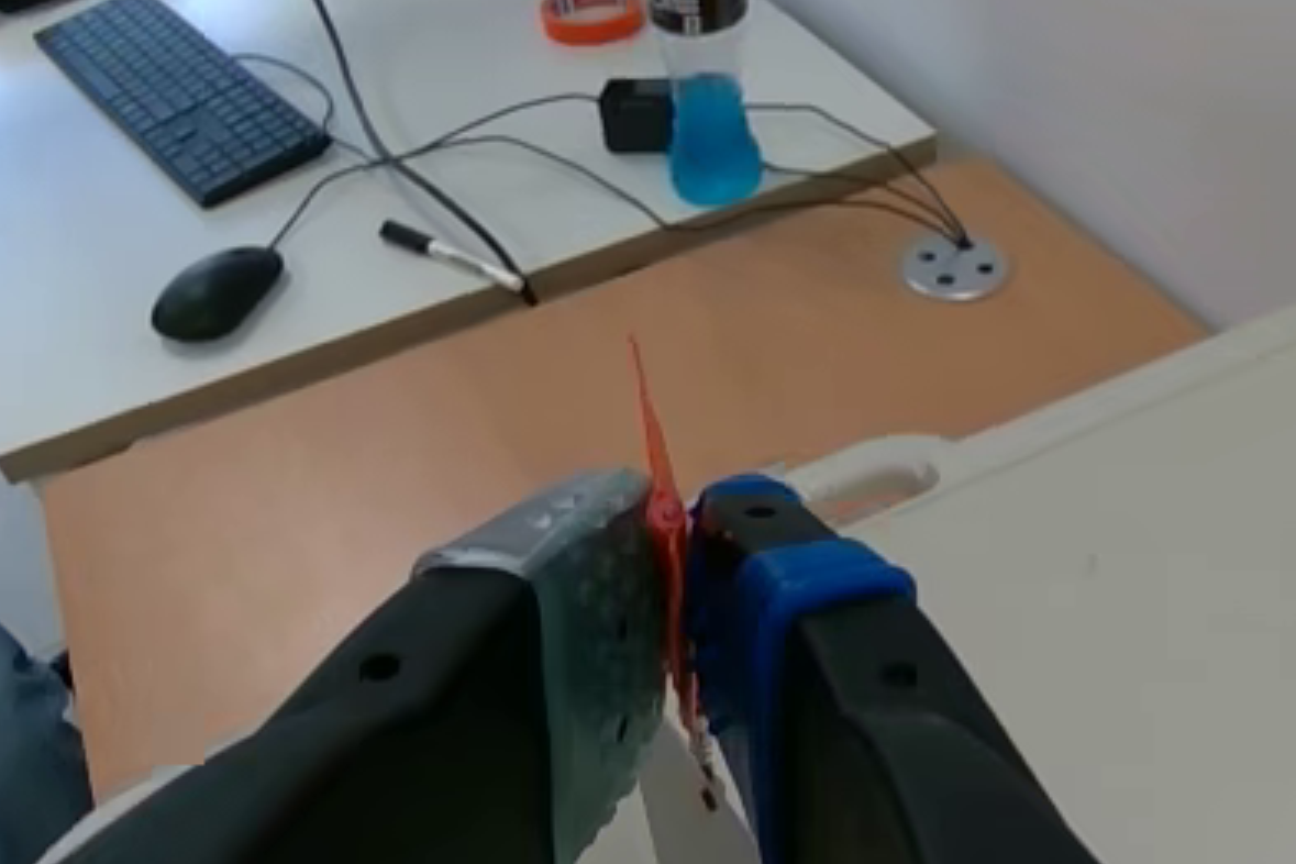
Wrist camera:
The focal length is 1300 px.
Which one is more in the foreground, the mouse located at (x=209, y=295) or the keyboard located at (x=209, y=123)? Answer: mouse
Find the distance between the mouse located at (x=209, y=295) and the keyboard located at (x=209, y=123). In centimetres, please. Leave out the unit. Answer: 25.9
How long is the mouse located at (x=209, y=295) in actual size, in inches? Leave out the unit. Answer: 3.5
